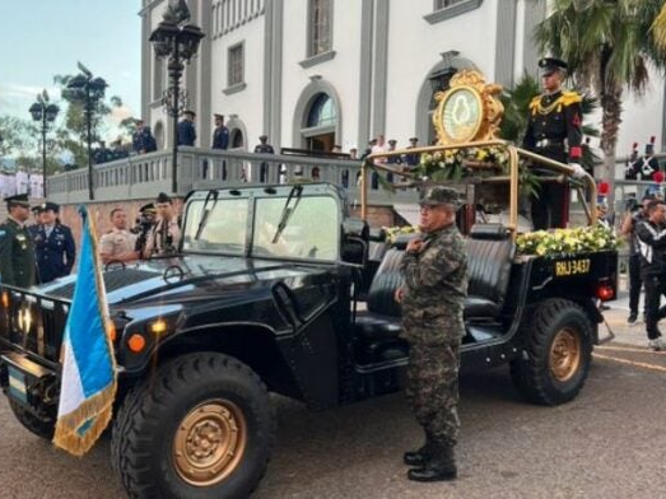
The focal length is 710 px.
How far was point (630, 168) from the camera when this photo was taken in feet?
49.7

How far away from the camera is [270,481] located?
405 cm

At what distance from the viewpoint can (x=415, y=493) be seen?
3.86 m

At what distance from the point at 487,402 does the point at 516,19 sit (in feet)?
41.6

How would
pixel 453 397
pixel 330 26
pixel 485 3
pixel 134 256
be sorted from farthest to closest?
pixel 330 26 > pixel 485 3 > pixel 134 256 > pixel 453 397

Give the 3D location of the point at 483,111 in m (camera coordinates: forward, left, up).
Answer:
(5.87, -1.25, 1.15)

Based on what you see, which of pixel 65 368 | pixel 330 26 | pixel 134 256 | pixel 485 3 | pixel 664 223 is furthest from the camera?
pixel 330 26

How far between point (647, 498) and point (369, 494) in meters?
1.49

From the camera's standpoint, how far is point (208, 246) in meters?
5.03

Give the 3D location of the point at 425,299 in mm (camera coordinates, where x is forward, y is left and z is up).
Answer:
(3969, -522, -282)

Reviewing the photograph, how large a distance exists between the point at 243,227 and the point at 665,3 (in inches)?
362

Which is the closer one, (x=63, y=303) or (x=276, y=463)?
(x=63, y=303)

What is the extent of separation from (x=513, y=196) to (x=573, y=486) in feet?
6.75

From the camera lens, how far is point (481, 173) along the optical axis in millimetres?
6160

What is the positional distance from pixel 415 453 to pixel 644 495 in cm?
126

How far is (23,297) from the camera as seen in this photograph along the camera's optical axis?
13.2 ft

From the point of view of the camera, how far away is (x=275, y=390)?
13.8 feet

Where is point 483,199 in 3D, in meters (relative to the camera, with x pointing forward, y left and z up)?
(6.29, -1.34, 0.45)

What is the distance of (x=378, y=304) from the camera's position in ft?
18.0

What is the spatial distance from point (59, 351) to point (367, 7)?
18222mm

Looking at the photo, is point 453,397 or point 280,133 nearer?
point 453,397

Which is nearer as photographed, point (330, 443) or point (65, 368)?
point (65, 368)

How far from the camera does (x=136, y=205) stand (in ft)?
46.3
